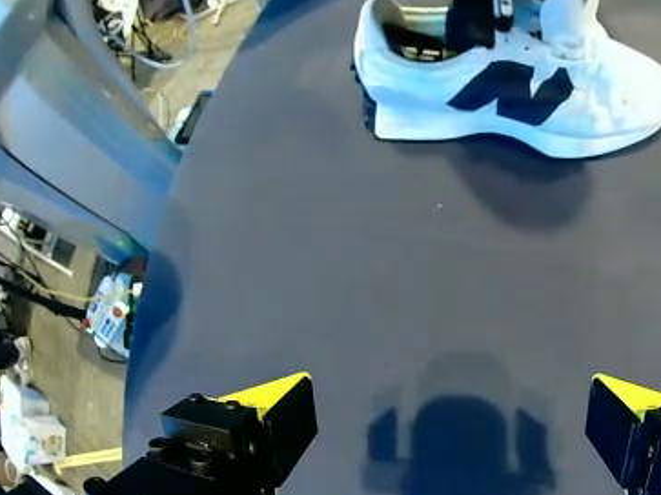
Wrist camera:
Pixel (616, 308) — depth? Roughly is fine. 22cm
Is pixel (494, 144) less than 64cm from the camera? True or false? true
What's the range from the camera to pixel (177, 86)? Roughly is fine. 185cm
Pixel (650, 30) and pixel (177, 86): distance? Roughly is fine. 209cm
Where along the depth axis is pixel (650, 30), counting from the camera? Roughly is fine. 29cm
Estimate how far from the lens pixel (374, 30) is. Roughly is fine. 26cm
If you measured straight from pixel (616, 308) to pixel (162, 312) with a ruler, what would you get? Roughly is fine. 41cm
